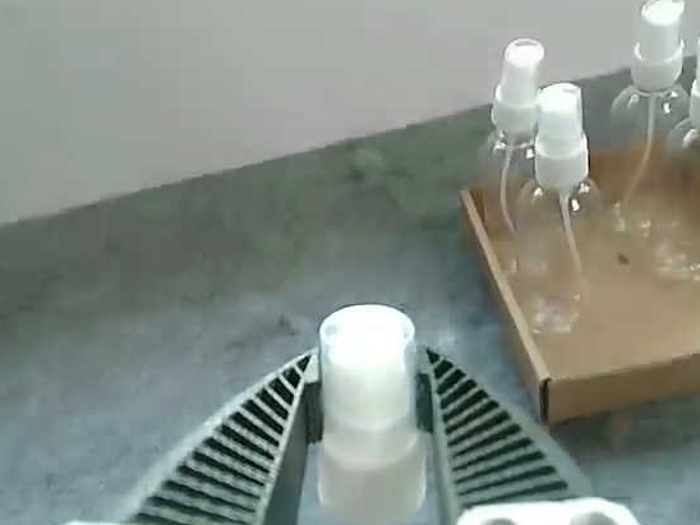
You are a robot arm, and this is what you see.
The camera is separated from the spot at pixel (40, 148) by 19.9 inches.
Behind the spot at pixel (578, 254), at a greater camera distance, sits the spot at pixel (15, 210), by 8.2 inches.
The spot at pixel (15, 210) lies at a distance from the spot at pixel (623, 413) of about 21.0 inches.
Between the spot at pixel (623, 413) and the spot at pixel (360, 97), the nearer to the camera turns out to be the spot at pixel (623, 413).
From the spot at pixel (40, 148) to the spot at pixel (239, 97) it is 7.0 inches.
Seen from the camera, the spot at pixel (239, 97) lies at a depth of 19.2 inches.
The spot at pixel (123, 319) lies at roughly 15.8 inches from the camera.
